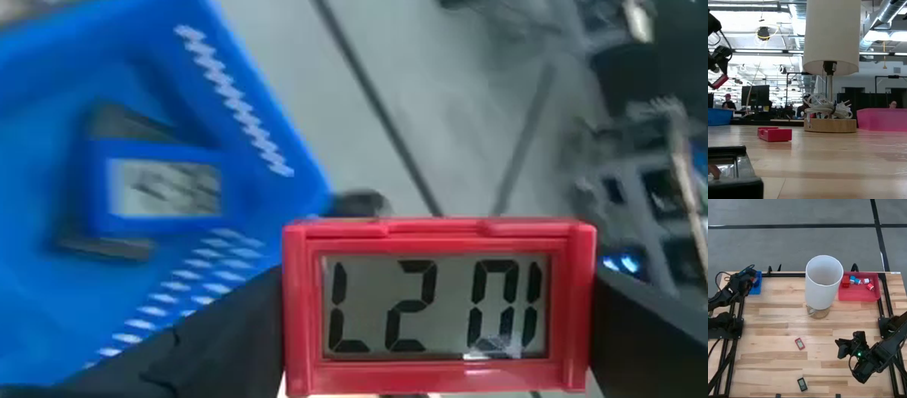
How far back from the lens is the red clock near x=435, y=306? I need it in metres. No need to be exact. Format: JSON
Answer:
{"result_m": 0.1}
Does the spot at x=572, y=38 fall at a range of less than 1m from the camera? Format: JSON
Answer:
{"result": false}
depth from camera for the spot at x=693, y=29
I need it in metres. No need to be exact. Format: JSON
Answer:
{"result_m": 3.0}
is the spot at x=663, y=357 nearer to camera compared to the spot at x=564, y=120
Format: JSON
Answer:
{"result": true}
